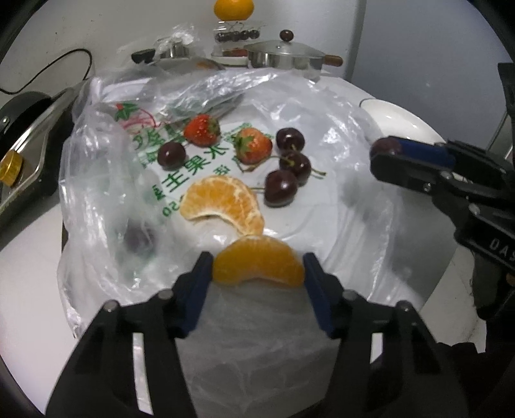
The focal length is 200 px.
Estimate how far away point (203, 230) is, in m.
0.14
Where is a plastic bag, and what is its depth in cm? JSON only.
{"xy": [338, 135], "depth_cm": 17.5}
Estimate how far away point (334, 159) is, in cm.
17.8
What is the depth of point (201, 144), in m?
0.19
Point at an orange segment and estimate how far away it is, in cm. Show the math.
Location: (259, 265)
Edges: (214, 259), (301, 262)
Apparent span = √((301 - 214)² + (262 - 259)²) = 87 px
Physical span ≈ 5.2 cm
Distance = focal length × physical span / apparent span = 200 × 5.2 / 87 = 12.0 cm
